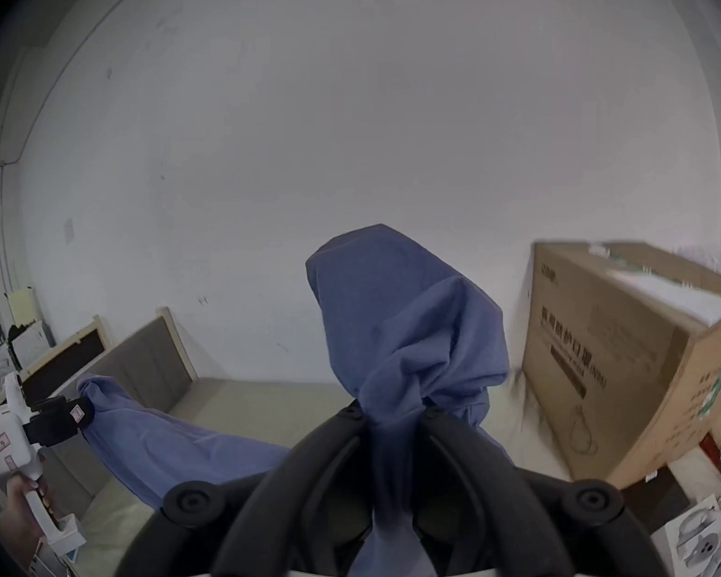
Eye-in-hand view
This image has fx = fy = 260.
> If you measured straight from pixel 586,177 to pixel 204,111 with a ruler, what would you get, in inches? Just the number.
53.7
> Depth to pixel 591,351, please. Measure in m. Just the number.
0.427
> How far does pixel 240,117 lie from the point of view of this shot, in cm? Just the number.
72.8
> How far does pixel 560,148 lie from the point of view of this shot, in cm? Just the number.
58.7
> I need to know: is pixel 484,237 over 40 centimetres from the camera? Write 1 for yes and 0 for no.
1
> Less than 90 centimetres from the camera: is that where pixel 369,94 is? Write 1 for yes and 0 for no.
1
